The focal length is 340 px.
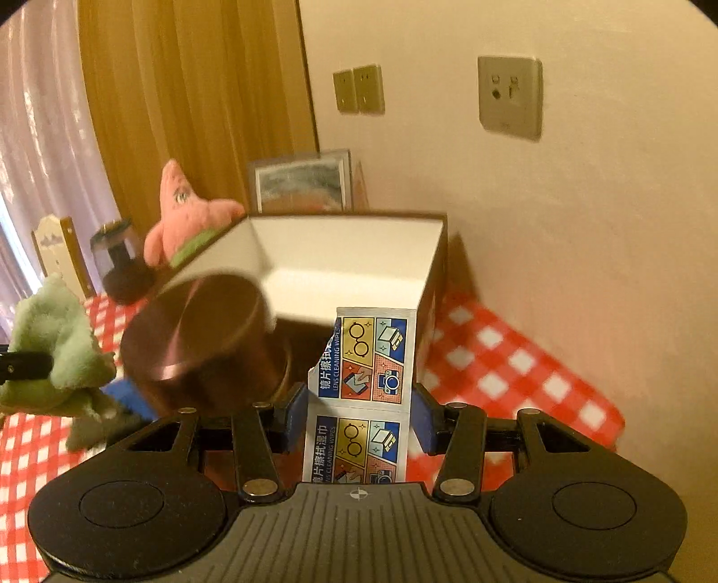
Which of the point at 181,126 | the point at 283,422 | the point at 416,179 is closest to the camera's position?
the point at 283,422

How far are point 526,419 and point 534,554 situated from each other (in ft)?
0.17

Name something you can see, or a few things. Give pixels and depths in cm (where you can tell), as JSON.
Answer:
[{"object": "towel", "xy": [54, 350]}, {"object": "box", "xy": [354, 255], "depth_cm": 52.3}]

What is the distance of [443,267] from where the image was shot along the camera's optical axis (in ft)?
1.38

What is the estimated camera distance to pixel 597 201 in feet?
0.83

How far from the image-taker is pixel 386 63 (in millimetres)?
427

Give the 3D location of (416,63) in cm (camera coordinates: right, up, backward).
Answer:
(8.1, 34.8, -37.8)

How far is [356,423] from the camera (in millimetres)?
137

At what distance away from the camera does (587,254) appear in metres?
0.29

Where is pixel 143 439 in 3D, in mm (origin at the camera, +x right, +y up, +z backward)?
(-59, -36, -74)

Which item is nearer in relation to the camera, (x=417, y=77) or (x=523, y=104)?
(x=523, y=104)

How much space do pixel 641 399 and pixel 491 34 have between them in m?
0.43

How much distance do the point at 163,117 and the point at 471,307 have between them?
2.326ft

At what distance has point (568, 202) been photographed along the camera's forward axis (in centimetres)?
28.5

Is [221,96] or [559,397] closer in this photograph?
[559,397]

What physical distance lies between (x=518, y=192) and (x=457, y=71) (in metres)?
0.17

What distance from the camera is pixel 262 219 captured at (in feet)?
1.77

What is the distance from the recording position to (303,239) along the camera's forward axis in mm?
537
